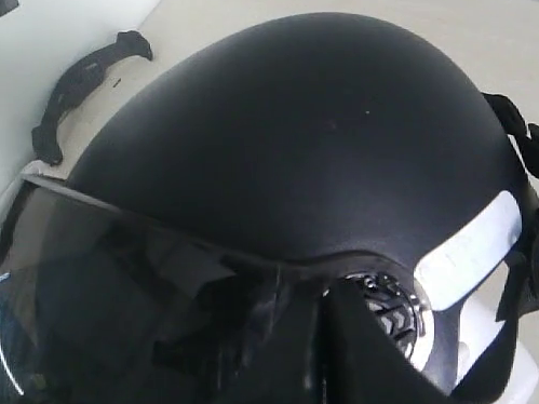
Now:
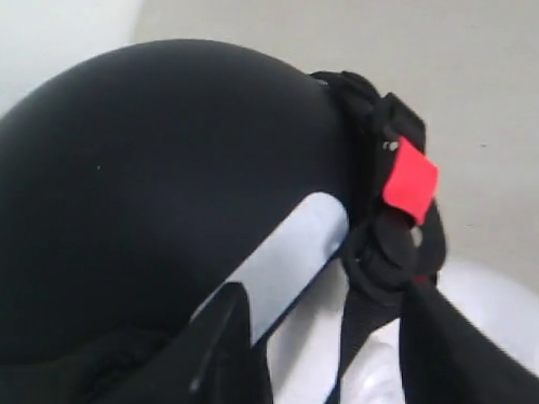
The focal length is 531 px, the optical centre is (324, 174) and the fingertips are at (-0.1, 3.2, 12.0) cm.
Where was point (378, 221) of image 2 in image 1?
out of view
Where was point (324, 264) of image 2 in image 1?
[507, 252]
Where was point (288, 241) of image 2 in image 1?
[488, 224]
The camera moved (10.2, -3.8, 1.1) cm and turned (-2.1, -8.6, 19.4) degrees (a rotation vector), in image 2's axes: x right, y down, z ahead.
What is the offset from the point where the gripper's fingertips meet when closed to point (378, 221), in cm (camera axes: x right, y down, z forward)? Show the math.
Same point in image 1: out of view, so can't triangulate
Depth ~ 17.8 cm
Right of the camera = (x - centre x) * depth / focal length = (378 - 324) * 17.8 / 531 = 1.8 cm
Down from the camera = (y - centre y) * depth / focal length = (221 - 174) * 17.8 / 531 = 1.6 cm
From the fingertips = (right, down, depth) - fingertips = (1.8, 1.6, 17.8) - (-0.1, 3.2, 12.0) = (1.9, -1.6, 5.8) cm
Would closing now pinch that exact spot? no
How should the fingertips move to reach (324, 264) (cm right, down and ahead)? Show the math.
Same point in image 1: (507, 252)
Lens distortion: small
With the camera's turn undone = (507, 252) rotated by (2.1, 8.6, -19.4) degrees = (613, 154)
Disparity in x = 613 - 324 = 289 px
Pixels from centre = 613 - 324 = 289 px
Depth = (focal length * move right - pixels from centre * move ahead) / disparity = (531 * 10.2 - 289 * 1.1) / 289 = (5416.2 - 317.9) / 289 = 5098.3 / 289 = 17.6 cm
Right of the camera = (x - centre x) * depth / focal length = (324 - 324) * 17.6 / 531 = 0.0 cm
Down from the camera = (y - centre y) * depth / focal length = (264 - 174) * 17.6 / 531 = 3.0 cm
From the fingertips = (right, down, depth) - fingertips = (0.0, 3.0, 17.6) - (-0.1, 3.2, 12.0) = (0.1, -0.2, 5.6) cm
Would closing now pinch that exact spot? no
